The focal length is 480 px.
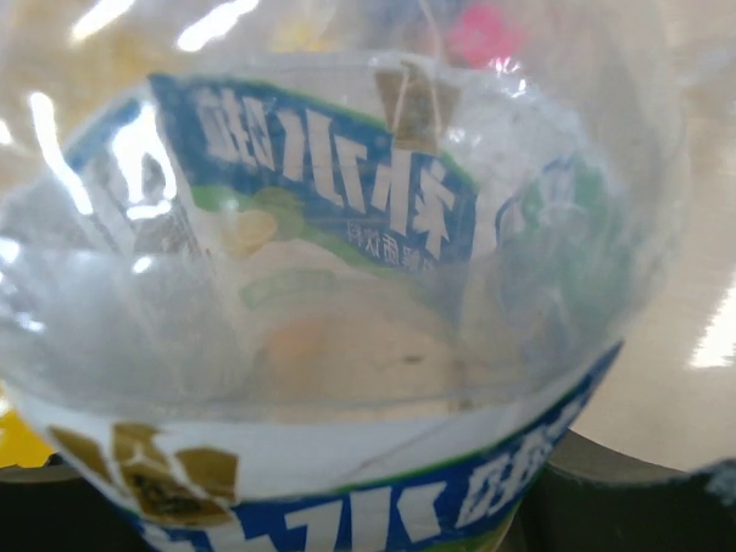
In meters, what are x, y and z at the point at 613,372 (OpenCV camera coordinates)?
(0.119, 0.047, 0.224)

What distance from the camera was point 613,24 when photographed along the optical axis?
10.69 inches

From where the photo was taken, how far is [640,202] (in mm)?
240

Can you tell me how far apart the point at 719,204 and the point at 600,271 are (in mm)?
60

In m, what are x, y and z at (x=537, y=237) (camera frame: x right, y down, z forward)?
(0.090, -0.021, 0.250)

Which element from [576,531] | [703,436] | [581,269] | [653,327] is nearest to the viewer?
[576,531]

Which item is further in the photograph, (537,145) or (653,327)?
(537,145)

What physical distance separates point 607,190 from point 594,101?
5.7cm

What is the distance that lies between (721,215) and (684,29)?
4.27 inches

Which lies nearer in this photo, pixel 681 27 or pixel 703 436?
pixel 703 436

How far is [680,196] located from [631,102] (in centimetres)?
6.3

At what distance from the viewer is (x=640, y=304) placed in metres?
0.226

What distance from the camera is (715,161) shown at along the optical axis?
22.0 centimetres

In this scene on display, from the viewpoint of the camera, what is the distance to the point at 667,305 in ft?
0.710

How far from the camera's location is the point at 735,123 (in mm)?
218

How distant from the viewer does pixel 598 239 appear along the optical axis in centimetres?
24.3

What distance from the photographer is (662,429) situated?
204 millimetres

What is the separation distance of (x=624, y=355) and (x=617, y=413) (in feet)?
0.092

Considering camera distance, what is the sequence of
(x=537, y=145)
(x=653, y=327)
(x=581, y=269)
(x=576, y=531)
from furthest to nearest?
1. (x=537, y=145)
2. (x=581, y=269)
3. (x=653, y=327)
4. (x=576, y=531)

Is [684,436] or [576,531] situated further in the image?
[684,436]

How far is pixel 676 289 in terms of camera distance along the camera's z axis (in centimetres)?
21.6

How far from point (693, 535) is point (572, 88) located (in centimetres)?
28.5

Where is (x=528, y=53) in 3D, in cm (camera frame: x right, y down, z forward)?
(9.8, -13.6, 28.7)
